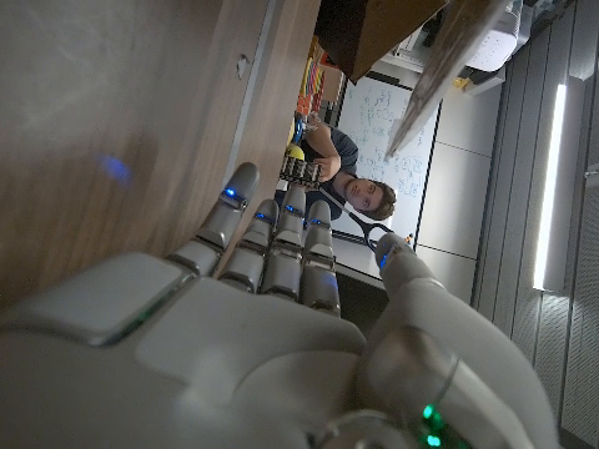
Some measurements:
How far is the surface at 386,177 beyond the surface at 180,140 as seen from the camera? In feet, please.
6.2 ft

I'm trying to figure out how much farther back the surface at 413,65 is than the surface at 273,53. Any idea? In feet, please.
6.3 ft

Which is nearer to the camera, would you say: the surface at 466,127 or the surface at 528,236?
the surface at 528,236

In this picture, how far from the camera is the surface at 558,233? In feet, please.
4.8 ft

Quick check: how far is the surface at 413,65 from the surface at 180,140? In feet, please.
8.5 ft

